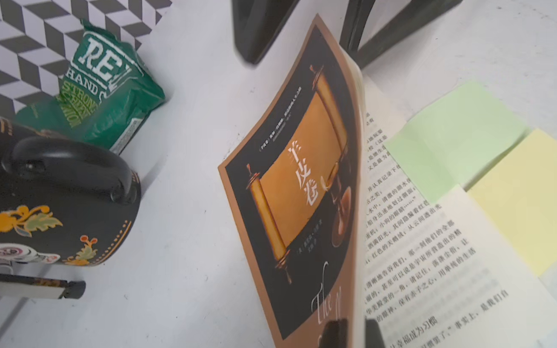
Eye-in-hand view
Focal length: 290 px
<question>What's the camera's distance to the spot at pixel (172, 4)? Use a full sentence.</question>
<answer>The spot at pixel (172, 4) has a depth from the camera of 45.8 cm.</answer>
<question>please estimate depth for the spot at pixel (109, 130)
Use a full sentence.</question>
<answer>The spot at pixel (109, 130) lies at roughly 36.4 cm from the camera.</answer>
<question>What depth would a depth sensor at the camera report for the spot at pixel (269, 261)? Use a full sentence.</question>
<answer>The range from the camera to the spot at pixel (269, 261) is 21.4 cm.</answer>
<question>ok so the spot at pixel (230, 291) and the spot at pixel (249, 92), which one is further away from the camera in this shot
Use a full sentence.</question>
<answer>Between the spot at pixel (230, 291) and the spot at pixel (249, 92), the greater distance from the camera belongs to the spot at pixel (249, 92).</answer>
<question>how far apart the spot at pixel (172, 4) and the spot at pixel (269, 261)
Use a full sentence.</question>
<answer>The actual distance between the spot at pixel (172, 4) and the spot at pixel (269, 261) is close to 41.9 cm.</answer>
<question>What is the distance between the camera and the spot at pixel (410, 24)? Answer in a sentence.</question>
<answer>The distance between the camera and the spot at pixel (410, 24) comes out to 14.1 cm.</answer>
<question>What depth does the camera see the spot at pixel (533, 314) at? Use a full sentence.</question>
<answer>Measured from the camera, the spot at pixel (533, 314) is 12.4 cm away.</answer>
<question>Calculate the distance from the spot at pixel (230, 291) to the spot at pixel (533, 314). Use a full sentence.</question>
<answer>The spot at pixel (533, 314) lies at a distance from the spot at pixel (230, 291) of about 19.4 cm.</answer>
